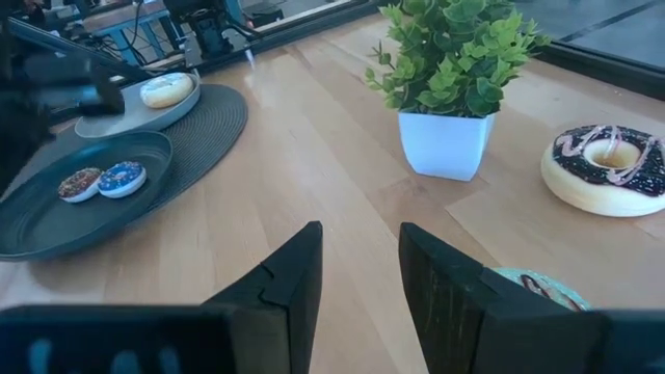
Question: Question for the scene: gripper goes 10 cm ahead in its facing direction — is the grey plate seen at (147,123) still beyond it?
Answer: yes

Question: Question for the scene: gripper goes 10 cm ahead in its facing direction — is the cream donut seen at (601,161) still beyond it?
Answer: yes

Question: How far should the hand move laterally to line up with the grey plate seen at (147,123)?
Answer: 26.2 cm to the left to line up with the grey plate seen at (147,123).

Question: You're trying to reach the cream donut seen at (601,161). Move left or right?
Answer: For the cream donut seen at (601,161), it's right.

